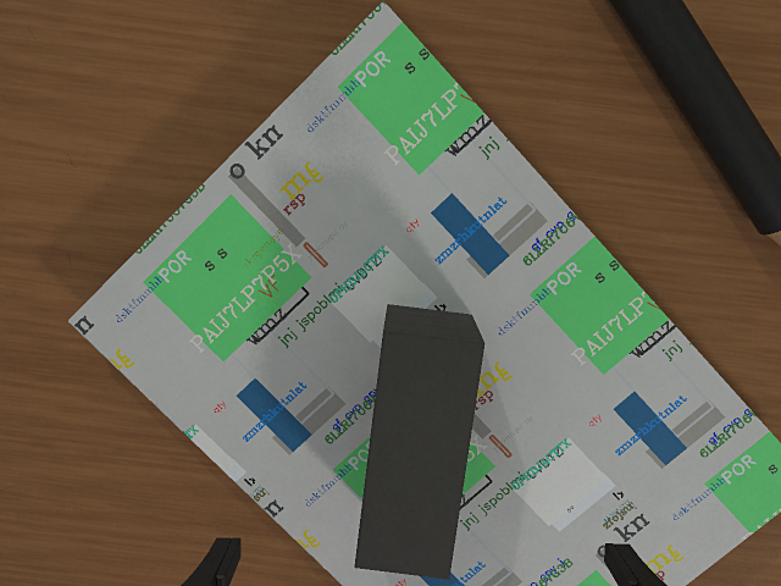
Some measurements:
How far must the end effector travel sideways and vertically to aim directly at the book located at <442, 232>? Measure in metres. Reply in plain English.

To line the gripper up with the book located at <442, 232>, it should move 0.010 metres right and 0.071 metres up.

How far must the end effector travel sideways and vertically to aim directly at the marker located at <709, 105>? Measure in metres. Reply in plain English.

To line the gripper up with the marker located at <709, 105>, it should move 0.098 metres right and 0.114 metres up.

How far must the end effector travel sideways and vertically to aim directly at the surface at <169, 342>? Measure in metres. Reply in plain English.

To line the gripper up with the surface at <169, 342>, it should move 0.087 metres left and 0.032 metres up.

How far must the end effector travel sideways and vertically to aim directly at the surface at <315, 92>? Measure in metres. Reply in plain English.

To line the gripper up with the surface at <315, 92>, it should move 0.033 metres left and 0.118 metres up.

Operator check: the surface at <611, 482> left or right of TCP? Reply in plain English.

Relative to my fingers, the surface at <611, 482> is on my right.

